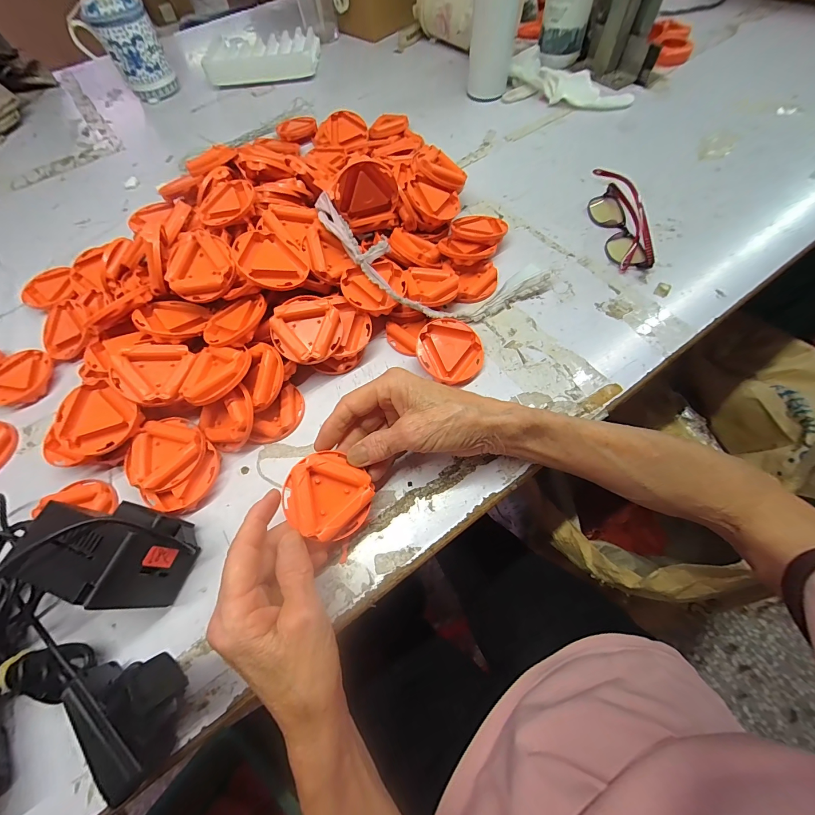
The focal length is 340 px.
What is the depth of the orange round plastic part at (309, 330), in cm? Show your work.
Edges: (269, 323), (340, 323)
True size ≈ 6.5 cm
Size in pixels = 340 − 269 = 71 px
Distance from the camera = focal length × true size / size in pixels = 340 × 6.5 / 71 = 31.1 cm
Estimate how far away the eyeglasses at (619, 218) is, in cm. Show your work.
Edges: (600, 168), (637, 269)
True size ≈ 11.9 cm
Size in pixels = √((637 − 600)² + (269 − 168)²) = 108 px
Distance from the camera = focal length × true size / size in pixels = 340 × 11.9 / 108 = 37.5 cm
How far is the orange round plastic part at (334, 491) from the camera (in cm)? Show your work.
Edges: (281, 494), (374, 494)
True size ≈ 6.8 cm
Size in pixels = 374 − 281 = 93 px
Distance from the camera = focal length × true size / size in pixels = 340 × 6.8 / 93 = 24.9 cm
